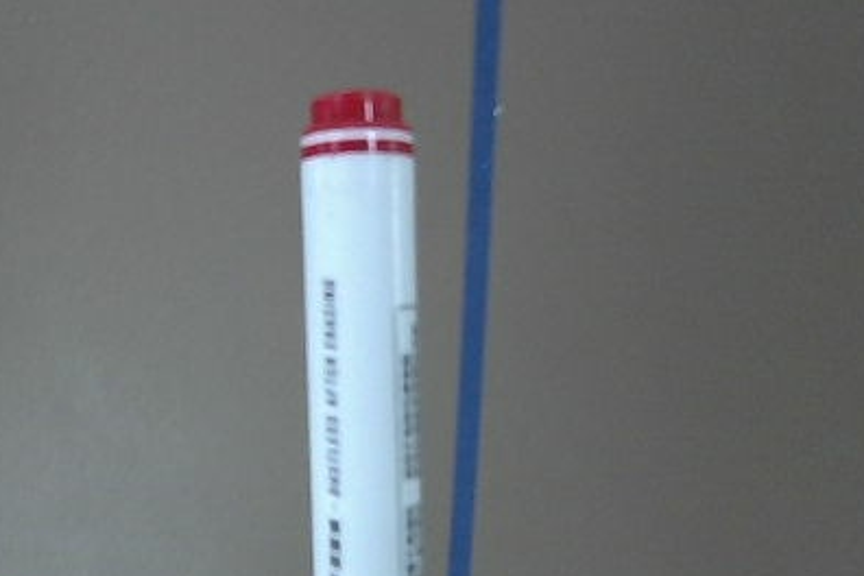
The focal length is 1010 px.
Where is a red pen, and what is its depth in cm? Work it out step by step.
Location: (356, 454)
Endpoints: (311, 471), (420, 468)
Apparent size = sqrt((420 - 311)**2 + (471 - 468)**2) = 109 px
Real size ~ 1.4 cm
Depth = focal length * real size / apparent size = 1010 * 1.4 / 109 = 13.0 cm
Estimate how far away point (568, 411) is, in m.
0.430
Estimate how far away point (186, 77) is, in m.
0.436
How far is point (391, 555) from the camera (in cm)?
12.5
